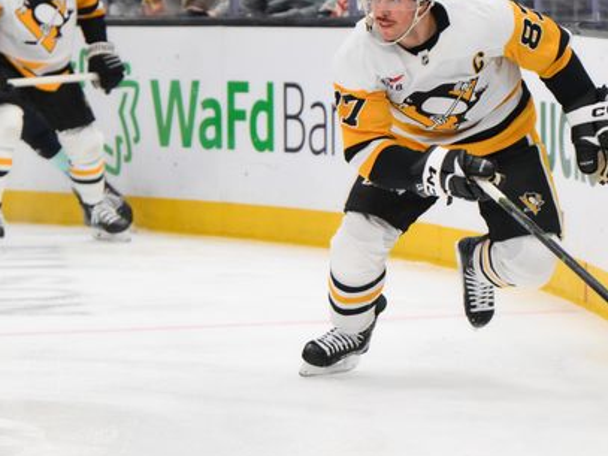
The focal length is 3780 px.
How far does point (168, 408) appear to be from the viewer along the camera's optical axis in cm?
892

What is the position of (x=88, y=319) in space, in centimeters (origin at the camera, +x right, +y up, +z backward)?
(-65, -28, -1148)

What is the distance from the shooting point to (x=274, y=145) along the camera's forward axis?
14.9 metres

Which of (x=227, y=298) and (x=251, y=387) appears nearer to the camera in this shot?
(x=251, y=387)

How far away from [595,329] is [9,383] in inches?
77.9

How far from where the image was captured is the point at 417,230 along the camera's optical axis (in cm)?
1380

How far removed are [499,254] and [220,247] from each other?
529 centimetres

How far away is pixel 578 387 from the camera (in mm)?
9233

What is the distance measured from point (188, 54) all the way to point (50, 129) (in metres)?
0.70

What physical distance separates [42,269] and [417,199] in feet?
13.8

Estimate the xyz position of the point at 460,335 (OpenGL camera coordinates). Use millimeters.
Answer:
(447, -306, -10769)

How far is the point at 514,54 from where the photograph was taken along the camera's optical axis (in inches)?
359

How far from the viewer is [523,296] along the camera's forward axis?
11.9 metres

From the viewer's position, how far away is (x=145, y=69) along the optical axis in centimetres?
1568

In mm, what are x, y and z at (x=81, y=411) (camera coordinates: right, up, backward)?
(-520, -429, -8863)

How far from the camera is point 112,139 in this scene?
15.8m

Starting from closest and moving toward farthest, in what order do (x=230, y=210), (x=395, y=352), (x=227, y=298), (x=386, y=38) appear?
(x=386, y=38) < (x=395, y=352) < (x=227, y=298) < (x=230, y=210)

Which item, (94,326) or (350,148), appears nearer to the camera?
(350,148)

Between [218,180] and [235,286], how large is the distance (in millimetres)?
2586

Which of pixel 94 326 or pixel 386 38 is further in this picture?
pixel 94 326

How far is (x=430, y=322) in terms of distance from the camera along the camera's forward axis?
11.2m

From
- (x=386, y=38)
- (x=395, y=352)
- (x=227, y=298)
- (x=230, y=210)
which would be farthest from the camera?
(x=230, y=210)

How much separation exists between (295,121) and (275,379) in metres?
5.15
